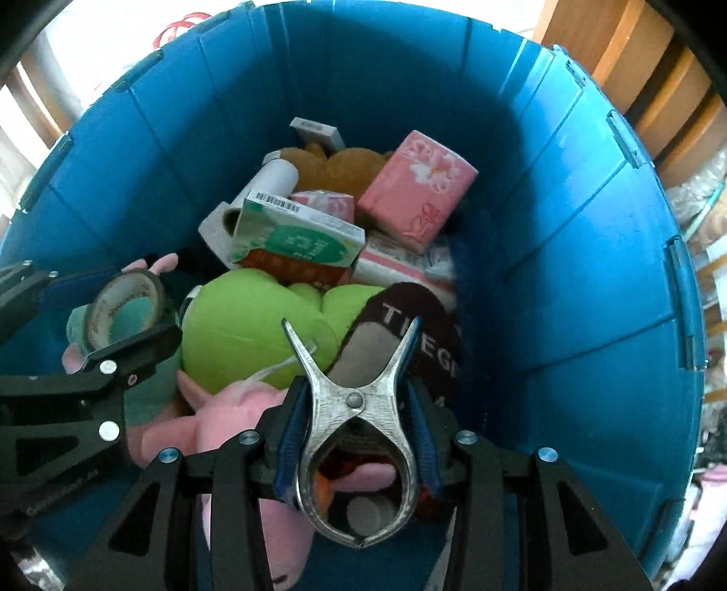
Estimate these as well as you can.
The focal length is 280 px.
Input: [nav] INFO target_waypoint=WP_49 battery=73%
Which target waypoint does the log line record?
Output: The target waypoint is WP_49.
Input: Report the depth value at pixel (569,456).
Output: 10.6 cm
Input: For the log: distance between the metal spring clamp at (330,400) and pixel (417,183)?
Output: 24.2 cm
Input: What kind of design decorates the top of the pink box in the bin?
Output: It has a pale floral design.
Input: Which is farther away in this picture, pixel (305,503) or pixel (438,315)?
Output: pixel (438,315)
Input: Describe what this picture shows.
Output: A black gripper holds a silver metal clamp over a blue bin containing plush toys, small boxes and a roll of tape.
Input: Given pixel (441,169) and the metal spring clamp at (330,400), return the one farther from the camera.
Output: pixel (441,169)
